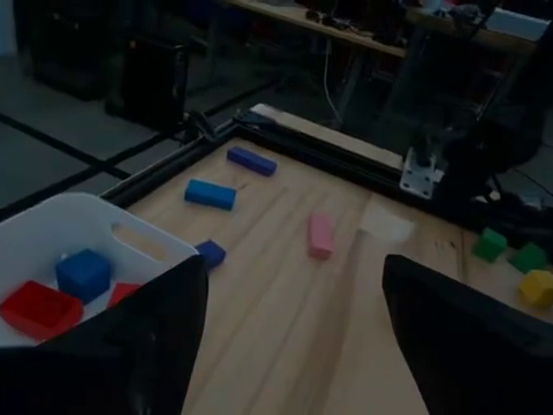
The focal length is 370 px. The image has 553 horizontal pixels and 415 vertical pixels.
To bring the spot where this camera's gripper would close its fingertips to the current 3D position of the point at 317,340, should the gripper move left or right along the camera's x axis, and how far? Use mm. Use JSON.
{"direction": "right", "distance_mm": 30}

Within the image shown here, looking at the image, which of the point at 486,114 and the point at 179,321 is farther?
the point at 486,114

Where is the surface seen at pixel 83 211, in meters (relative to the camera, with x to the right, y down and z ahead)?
(-0.161, 0.003, 0.306)

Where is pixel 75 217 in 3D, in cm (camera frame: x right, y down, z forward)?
(-16.8, 0.8, 30.5)

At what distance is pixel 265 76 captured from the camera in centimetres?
365.5

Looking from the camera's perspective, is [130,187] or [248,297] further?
[130,187]

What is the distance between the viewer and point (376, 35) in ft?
8.085

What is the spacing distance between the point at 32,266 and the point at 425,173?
567 millimetres

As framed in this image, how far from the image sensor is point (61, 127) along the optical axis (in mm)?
2178

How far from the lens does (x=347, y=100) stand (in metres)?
2.832

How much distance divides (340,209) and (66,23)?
2.596 meters

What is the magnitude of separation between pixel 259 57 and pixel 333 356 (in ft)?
12.510

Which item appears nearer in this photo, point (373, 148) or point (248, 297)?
point (248, 297)

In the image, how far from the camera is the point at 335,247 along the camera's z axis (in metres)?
0.460

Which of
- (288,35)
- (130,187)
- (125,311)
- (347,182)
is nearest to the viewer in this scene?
(125,311)

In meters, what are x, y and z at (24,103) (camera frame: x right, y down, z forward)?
(-1.608, -0.666, 2.321)

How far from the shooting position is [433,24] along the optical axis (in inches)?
84.27

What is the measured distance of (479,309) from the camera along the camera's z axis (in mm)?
72

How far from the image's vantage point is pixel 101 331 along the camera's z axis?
0.062 meters

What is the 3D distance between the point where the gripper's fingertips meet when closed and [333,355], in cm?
25.4

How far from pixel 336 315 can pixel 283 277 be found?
0.221ft

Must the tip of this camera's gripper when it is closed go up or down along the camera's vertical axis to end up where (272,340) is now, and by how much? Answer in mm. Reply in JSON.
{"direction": "down", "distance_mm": 99}

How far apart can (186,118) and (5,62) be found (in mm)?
1502

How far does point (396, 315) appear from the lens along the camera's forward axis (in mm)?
98

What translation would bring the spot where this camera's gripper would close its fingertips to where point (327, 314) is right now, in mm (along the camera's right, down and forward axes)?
(43, 86, 260)

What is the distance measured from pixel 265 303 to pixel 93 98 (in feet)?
8.783

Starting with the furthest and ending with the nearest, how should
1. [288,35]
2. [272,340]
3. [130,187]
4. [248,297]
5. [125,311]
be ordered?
[288,35], [130,187], [248,297], [272,340], [125,311]
